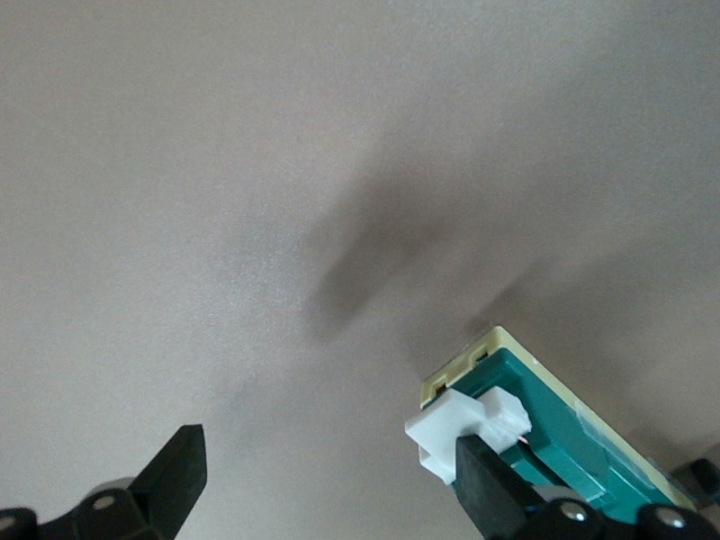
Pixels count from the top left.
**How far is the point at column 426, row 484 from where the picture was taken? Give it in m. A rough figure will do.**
0.21 m

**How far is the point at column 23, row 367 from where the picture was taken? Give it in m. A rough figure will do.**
0.23 m

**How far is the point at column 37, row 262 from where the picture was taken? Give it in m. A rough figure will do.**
0.20 m

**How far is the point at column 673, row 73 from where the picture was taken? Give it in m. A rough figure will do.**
0.13 m

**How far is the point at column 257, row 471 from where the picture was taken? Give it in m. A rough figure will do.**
0.23 m

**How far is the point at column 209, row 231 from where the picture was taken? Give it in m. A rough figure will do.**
0.18 m

